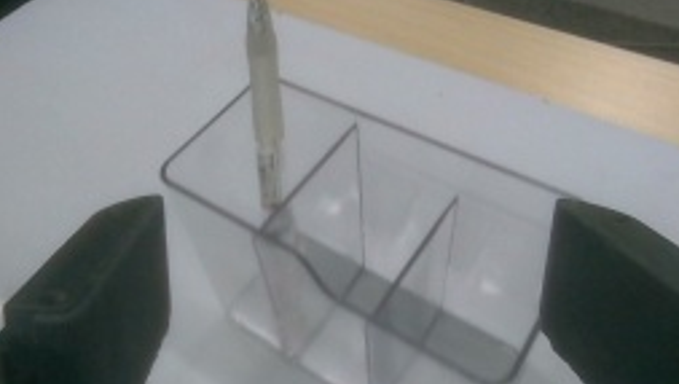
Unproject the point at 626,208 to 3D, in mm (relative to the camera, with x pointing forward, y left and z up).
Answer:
(302, -144, -8)

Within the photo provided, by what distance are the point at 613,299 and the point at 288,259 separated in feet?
0.353

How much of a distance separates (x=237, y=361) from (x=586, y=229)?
20.1cm

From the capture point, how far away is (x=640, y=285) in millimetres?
79

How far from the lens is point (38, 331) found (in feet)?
0.202

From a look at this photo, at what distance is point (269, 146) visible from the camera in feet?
0.737

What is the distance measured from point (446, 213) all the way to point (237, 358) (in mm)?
120

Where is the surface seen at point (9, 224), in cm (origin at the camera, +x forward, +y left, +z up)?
(31.5, 18.5, -1.8)

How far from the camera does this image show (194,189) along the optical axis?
21.3 cm

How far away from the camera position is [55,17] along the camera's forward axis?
44.5cm

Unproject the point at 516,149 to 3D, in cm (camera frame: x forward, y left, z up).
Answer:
(33.2, -9.8, 2.4)

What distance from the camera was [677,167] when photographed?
317mm

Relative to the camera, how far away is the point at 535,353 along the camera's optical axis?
0.839 feet

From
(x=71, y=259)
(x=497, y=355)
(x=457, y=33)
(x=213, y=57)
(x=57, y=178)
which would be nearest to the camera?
(x=71, y=259)

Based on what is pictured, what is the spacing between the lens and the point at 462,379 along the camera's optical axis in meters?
0.164

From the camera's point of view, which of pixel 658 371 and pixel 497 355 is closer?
pixel 658 371

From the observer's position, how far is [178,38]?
417 millimetres

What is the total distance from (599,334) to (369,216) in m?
0.151

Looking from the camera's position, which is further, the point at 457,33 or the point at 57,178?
the point at 457,33

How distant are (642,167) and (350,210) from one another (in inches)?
7.06

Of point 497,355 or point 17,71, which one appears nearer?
point 497,355

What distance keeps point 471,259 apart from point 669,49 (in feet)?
4.871

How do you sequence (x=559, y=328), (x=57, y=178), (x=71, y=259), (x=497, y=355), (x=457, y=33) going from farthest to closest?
(x=457, y=33) > (x=57, y=178) > (x=497, y=355) > (x=559, y=328) > (x=71, y=259)
